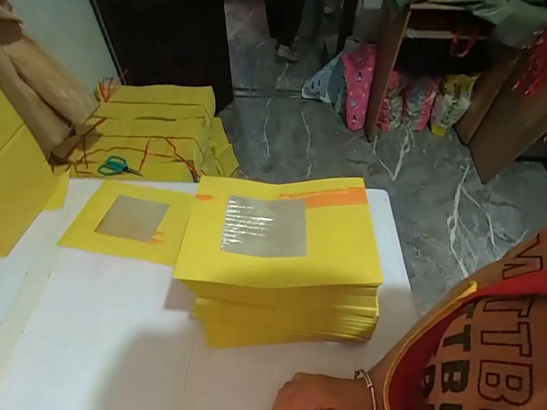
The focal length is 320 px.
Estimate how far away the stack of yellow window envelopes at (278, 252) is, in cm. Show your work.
Opposite edges: (173, 271), (382, 271)
Real span: about 28.5 cm
Span in pixels = 382 - 173 = 209 px
Depth = focal length * real span / span in pixels = 320 * 28.5 / 209 = 43.6 cm
